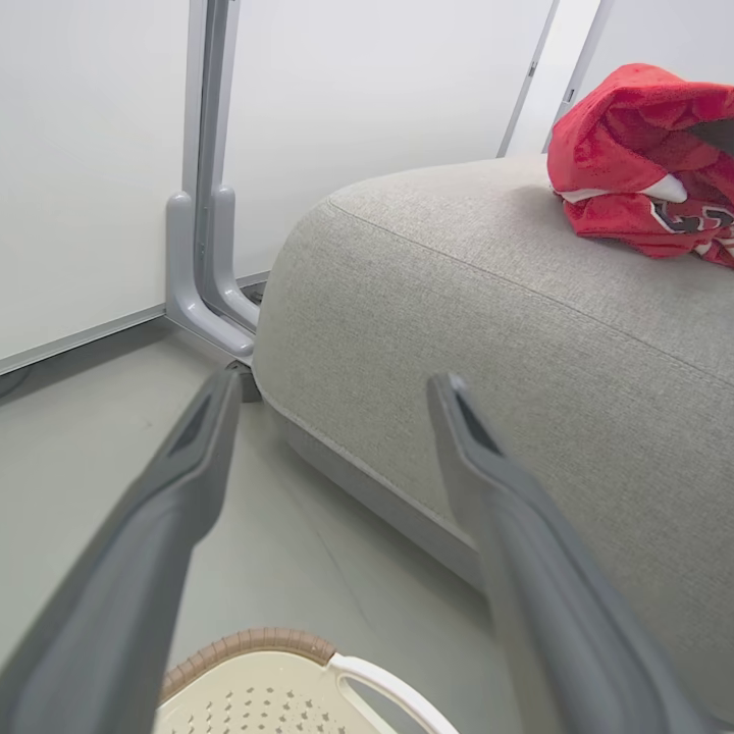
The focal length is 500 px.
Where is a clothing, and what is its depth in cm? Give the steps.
Location: (645, 153)
Endpoints: (655, 257), (700, 81)
Apparent size = sqrt((700 - 655)^2 + (257 - 81)^2) = 182 px
Physical size: about 12.9 cm
Depth = focal length * physical size / apparent size = 500 * 12.9 / 182 = 35.4 cm
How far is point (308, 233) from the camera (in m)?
0.457
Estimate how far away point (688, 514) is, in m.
0.308
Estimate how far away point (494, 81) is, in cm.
120.7
